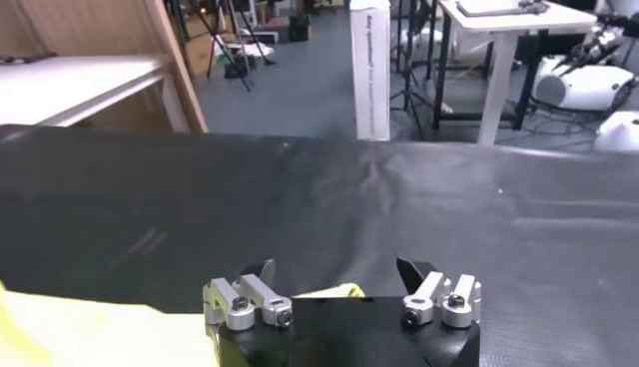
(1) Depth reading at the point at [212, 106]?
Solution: About 2.90 meters.
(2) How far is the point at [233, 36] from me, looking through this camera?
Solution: Depth: 4.02 meters.
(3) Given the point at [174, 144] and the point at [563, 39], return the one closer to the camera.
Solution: Should be the point at [174, 144].
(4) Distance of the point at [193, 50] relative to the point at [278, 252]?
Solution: Estimated: 3.73 meters.
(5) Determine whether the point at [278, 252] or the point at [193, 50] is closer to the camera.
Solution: Closer: the point at [278, 252]
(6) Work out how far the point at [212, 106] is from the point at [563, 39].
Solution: Straight line: 3.19 meters.
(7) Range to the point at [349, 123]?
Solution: About 2.38 meters.
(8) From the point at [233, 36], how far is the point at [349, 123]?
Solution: Around 2.52 meters.
